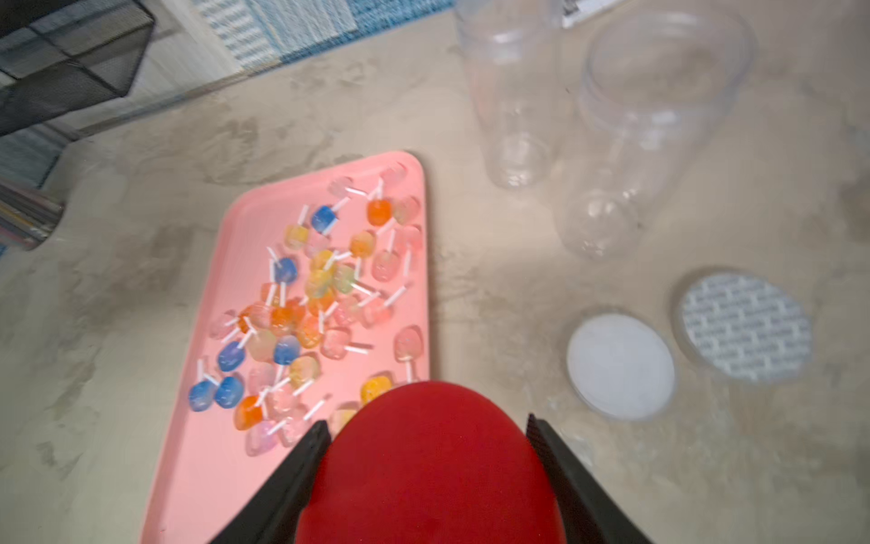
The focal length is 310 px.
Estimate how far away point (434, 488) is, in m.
0.071
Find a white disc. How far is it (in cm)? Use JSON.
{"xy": [621, 361], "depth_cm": 17.5}
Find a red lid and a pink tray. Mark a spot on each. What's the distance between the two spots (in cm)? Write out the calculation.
Red lid: at (430, 471), depth ≈ 7.3 cm
Pink tray: at (210, 478), depth ≈ 23.0 cm
Difference in the image plane ≈ 19.6 cm
Depth difference = 23.0 − 7.3 = 15.7 cm
Straight-line distance = √(difference in the image plane² + depth difference²) = √(19.6² + 15.7²) = 25.1 cm
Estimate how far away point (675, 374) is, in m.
0.174
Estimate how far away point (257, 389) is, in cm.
24.4
